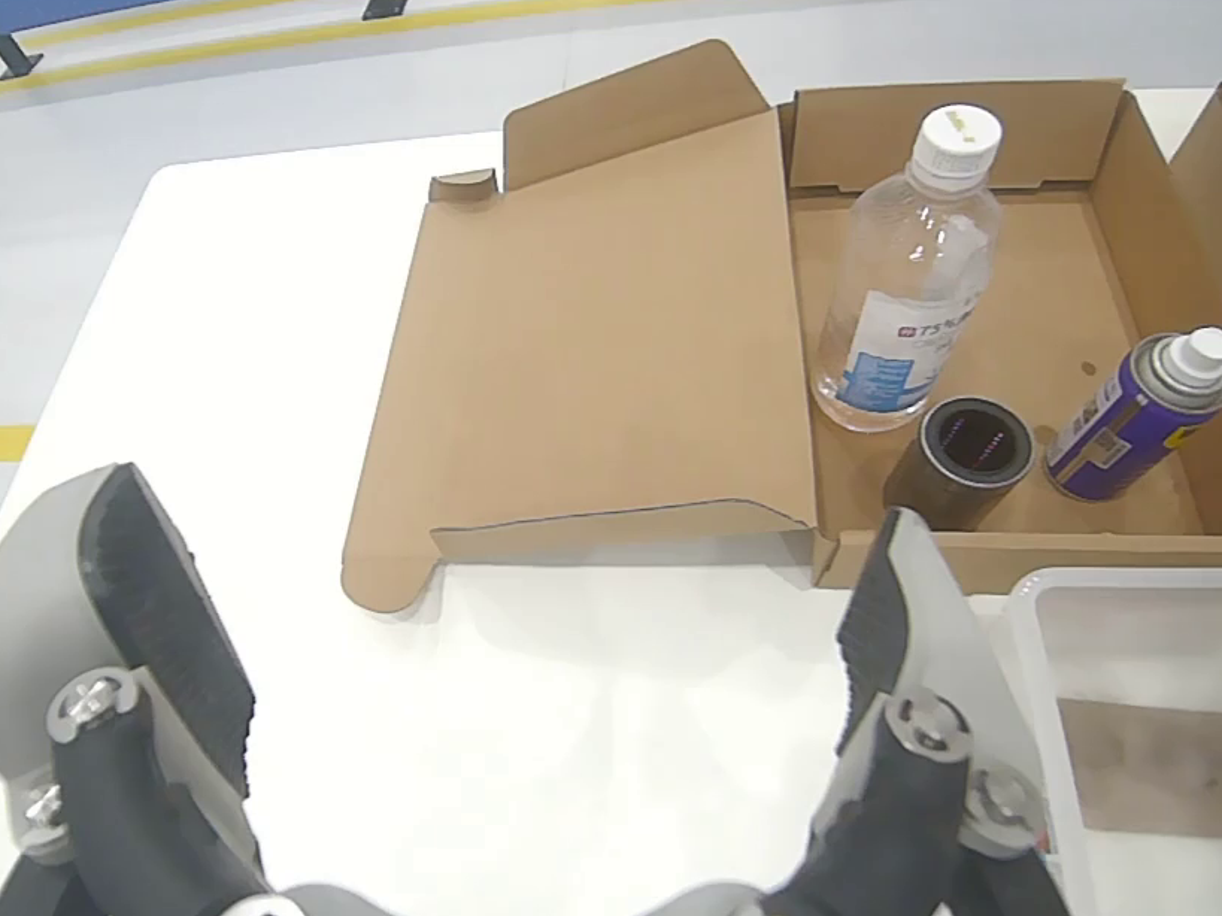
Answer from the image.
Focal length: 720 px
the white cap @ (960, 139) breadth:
3.0cm
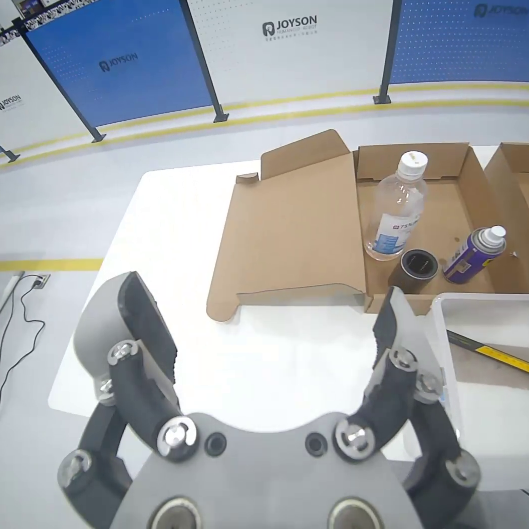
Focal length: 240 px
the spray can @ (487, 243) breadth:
4.4cm
